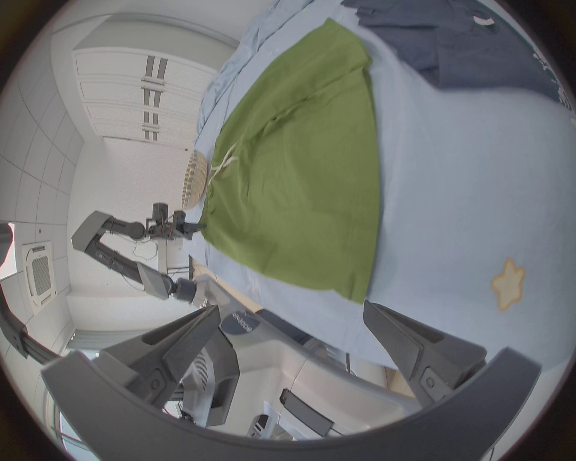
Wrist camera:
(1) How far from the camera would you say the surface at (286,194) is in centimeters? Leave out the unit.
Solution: 22.4
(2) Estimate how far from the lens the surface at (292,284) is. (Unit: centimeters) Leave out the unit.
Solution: 19.3
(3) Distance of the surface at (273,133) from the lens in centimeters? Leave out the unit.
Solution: 25.9
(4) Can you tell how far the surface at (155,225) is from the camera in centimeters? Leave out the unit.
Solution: 40.4
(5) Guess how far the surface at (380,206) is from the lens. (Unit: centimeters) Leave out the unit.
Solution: 12.9
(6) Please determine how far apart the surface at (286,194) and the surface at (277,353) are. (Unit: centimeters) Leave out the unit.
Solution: 24.4
